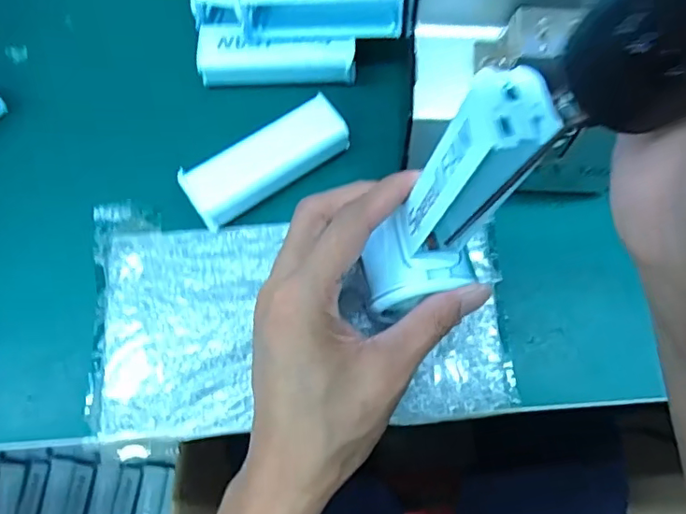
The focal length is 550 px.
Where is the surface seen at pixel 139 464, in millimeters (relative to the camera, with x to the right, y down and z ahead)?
(-288, 294, 773)

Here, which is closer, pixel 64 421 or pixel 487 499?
pixel 64 421

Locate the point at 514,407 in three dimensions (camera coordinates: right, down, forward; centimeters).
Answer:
(9.2, 8.1, 29.3)

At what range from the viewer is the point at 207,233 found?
0.33m

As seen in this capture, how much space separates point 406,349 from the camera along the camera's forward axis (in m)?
0.25

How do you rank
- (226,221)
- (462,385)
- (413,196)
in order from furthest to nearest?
(226,221)
(462,385)
(413,196)

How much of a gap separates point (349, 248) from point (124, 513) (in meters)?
0.71

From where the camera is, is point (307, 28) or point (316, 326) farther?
point (307, 28)

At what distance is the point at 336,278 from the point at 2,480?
2.572 feet

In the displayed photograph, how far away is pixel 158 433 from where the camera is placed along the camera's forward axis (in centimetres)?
29.6

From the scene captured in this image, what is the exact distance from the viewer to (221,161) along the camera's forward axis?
32.5 centimetres

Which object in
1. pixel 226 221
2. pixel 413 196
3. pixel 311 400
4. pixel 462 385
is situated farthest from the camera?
pixel 226 221

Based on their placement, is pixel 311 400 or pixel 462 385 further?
pixel 462 385

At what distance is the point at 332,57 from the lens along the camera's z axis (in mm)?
352

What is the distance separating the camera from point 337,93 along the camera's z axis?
1.204 ft

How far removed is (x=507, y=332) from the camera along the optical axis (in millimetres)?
309

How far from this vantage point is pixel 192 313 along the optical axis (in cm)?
31.5

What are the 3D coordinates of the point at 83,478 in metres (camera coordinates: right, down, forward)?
(-0.370, 0.317, 0.779)

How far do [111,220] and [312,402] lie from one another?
19.0 cm

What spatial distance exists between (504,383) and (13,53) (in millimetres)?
393

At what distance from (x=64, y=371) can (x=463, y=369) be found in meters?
0.23

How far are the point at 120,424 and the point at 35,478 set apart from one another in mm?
619

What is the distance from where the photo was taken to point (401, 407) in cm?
29.4
